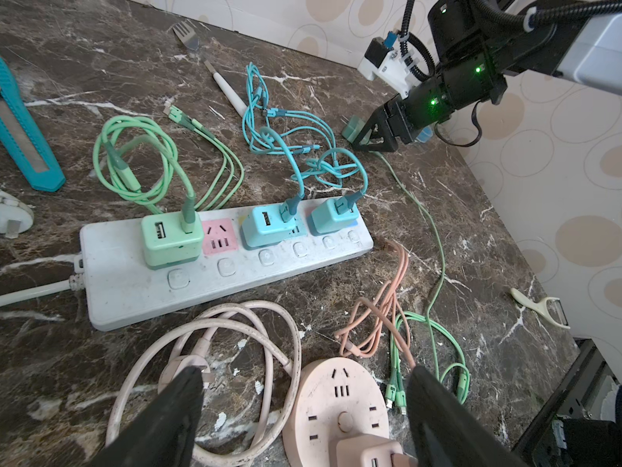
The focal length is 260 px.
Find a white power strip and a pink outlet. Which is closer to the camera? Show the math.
White power strip: at (132, 292), depth ~ 20.2 cm
Pink outlet: at (220, 239), depth ~ 25.3 cm
Depths: 20.2 < 25.3
Closer: white power strip
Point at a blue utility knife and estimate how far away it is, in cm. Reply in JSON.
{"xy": [39, 162], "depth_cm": 23.1}
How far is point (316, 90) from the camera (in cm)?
50.2
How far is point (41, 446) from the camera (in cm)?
16.9
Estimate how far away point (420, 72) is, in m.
0.387
